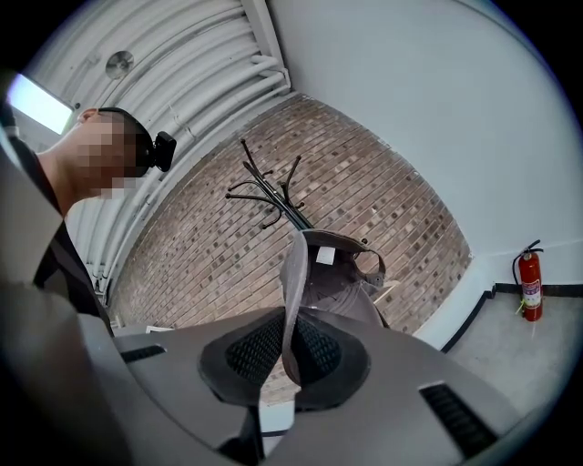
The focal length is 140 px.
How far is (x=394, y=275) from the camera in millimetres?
699

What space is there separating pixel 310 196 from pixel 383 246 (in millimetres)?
567

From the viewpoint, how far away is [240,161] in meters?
1.071

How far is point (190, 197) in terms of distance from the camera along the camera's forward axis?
1.112 m

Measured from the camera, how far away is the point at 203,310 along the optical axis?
882 mm

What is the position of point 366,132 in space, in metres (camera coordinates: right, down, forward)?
(0.647, -0.867, 0.912)

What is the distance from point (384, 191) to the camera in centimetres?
80.3

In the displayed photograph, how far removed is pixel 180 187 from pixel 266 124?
3.565 feet

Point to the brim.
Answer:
(293, 300)

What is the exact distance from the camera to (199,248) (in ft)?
3.218

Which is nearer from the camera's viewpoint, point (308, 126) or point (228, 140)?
point (308, 126)

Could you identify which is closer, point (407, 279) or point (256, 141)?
point (407, 279)

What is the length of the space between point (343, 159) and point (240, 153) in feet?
2.877

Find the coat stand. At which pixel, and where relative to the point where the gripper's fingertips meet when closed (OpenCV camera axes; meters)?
[273,196], offset (-0.065, -0.231, 0.502)

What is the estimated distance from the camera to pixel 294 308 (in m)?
0.096

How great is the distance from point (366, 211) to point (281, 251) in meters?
0.598

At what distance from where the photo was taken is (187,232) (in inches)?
41.00

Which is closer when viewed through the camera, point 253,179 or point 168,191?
point 253,179

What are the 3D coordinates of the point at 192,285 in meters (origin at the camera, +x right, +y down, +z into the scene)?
(-0.779, 0.403, 0.939)
